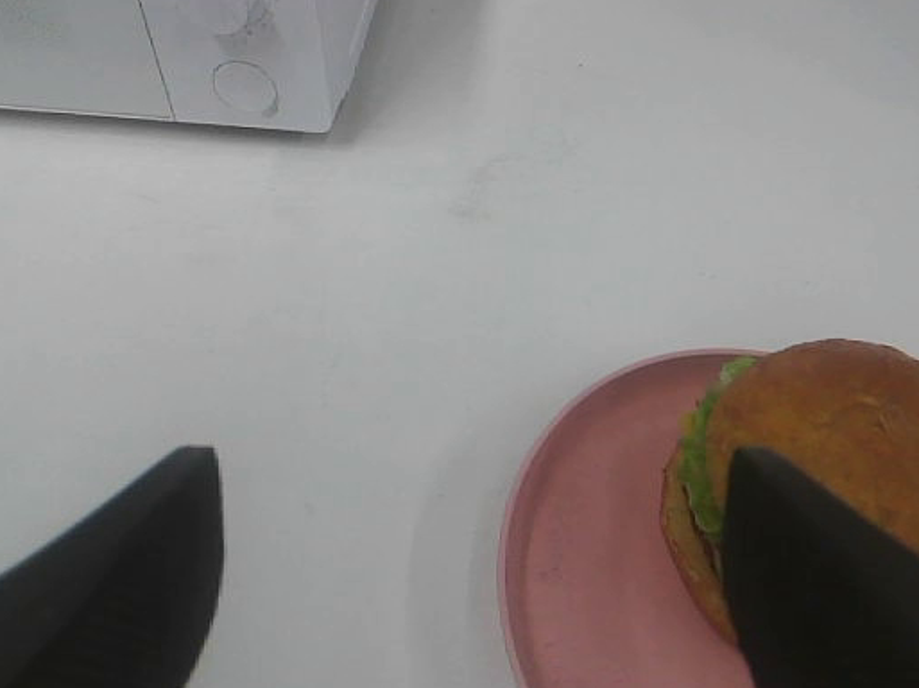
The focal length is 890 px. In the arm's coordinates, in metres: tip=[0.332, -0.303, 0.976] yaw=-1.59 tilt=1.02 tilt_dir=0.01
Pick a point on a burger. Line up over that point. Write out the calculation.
Burger: pixel (853, 463)
Spot straight below the gripper: below the picture
Gap right in the picture ≈ 0.101 m
Gap up in the picture ≈ 0.060 m
Picture right, in the arm's axes = (cos(yaw), sin(yaw)) = (cos(-1.59), sin(-1.59)) = (-0.019, -1.000)
Picture up, in the arm's axes = (-sin(yaw), cos(yaw)) = (1.000, -0.019)
Move = gap right × picture right + gap up × picture up = 0.101 × (-0.019, -1.000) + 0.060 × (1.000, -0.019) = (0.058, -0.102) m
Target = tip + move = (0.332, -0.303) + (0.058, -0.102) = (0.390, -0.405) m
Distance to move = √(0.058² + (-0.102)²) = 0.117 m
Already lined up (within 0.02 m)? 0.117 ≥ 0.02, so no
